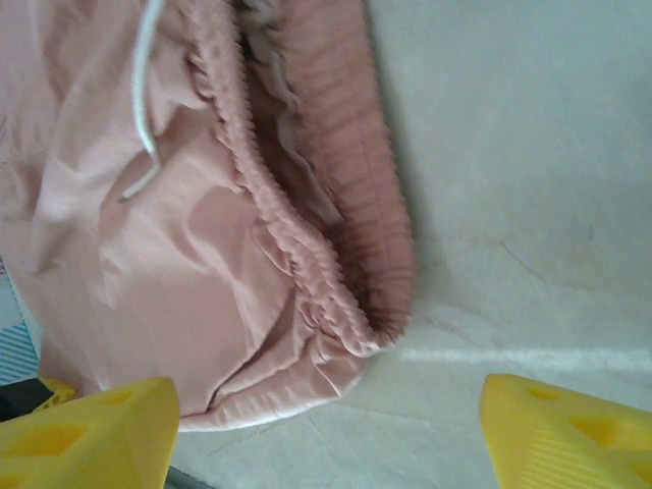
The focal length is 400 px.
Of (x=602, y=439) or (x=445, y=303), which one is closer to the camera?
(x=602, y=439)

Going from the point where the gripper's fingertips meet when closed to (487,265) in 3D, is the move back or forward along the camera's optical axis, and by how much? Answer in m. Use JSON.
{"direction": "forward", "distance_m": 0.036}

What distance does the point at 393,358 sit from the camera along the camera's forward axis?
0.16 meters

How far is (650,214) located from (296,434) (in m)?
0.19

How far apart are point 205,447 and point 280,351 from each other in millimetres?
174

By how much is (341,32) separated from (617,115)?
0.293 feet

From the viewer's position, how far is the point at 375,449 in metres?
0.18

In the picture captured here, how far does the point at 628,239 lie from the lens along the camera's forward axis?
0.10 m

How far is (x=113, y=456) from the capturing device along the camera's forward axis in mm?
68

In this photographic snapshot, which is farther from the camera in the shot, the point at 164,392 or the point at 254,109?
the point at 254,109

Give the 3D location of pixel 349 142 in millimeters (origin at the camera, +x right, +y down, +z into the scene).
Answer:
(10, -38, 146)

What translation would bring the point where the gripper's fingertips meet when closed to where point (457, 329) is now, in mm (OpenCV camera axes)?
(47, -6, 48)

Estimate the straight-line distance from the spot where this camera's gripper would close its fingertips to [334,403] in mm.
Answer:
109

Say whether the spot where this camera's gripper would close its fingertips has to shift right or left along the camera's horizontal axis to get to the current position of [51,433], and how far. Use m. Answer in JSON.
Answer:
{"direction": "left", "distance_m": 0.050}

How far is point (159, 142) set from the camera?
202 millimetres

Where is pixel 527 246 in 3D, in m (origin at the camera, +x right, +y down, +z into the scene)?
(0.062, 0.000, 0.119)

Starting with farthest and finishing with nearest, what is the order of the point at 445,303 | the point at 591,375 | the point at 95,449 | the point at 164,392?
1. the point at 445,303
2. the point at 591,375
3. the point at 164,392
4. the point at 95,449

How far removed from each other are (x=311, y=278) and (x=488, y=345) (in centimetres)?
6.5

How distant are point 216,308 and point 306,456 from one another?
98 mm

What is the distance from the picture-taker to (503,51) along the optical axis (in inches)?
4.34

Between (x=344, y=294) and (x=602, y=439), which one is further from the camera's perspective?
(x=344, y=294)

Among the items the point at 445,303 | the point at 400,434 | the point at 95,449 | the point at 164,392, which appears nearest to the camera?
the point at 95,449

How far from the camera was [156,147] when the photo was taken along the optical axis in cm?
20.1

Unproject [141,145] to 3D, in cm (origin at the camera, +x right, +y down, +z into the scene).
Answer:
(-9.4, -5.3, 20.8)

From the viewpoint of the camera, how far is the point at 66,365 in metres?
0.47

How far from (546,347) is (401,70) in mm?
99

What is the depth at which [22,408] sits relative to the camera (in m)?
0.39
